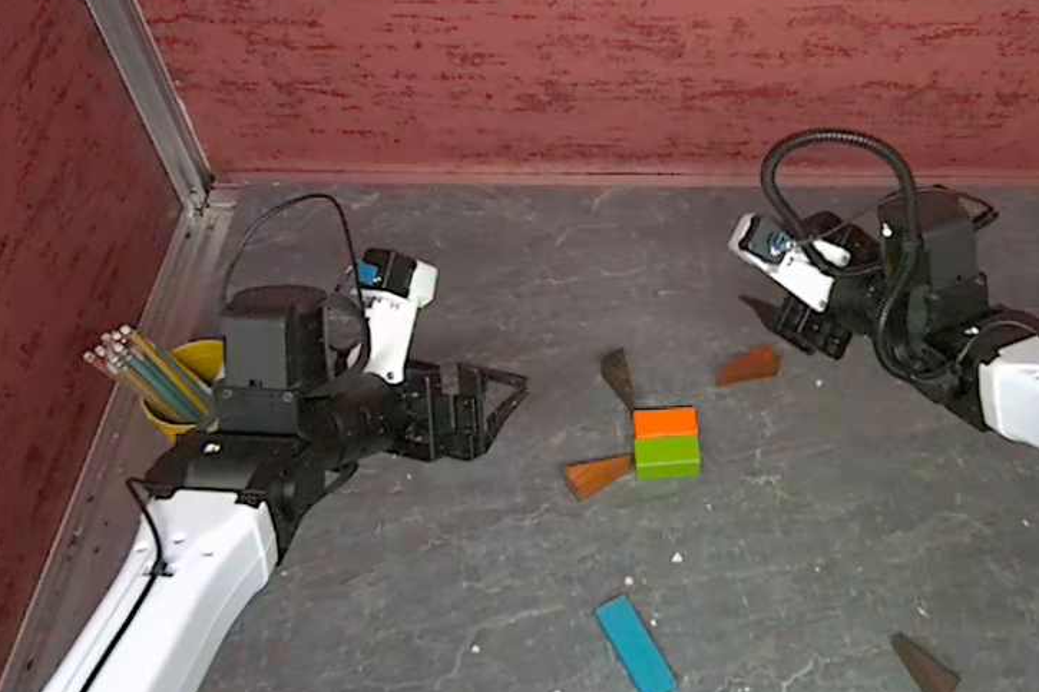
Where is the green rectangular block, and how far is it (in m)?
(654, 457), 0.968 m
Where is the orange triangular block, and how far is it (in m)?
(586, 479), 0.960 m
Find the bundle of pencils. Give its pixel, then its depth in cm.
(162, 376), 89.2 cm
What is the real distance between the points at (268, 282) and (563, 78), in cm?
39.4
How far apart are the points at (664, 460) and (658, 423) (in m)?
0.04
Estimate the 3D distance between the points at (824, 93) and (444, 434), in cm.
63.2
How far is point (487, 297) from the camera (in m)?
1.13
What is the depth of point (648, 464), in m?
0.97
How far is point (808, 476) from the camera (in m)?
0.99
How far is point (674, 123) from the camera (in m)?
1.19
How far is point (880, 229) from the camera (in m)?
0.75
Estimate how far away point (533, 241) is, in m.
1.18
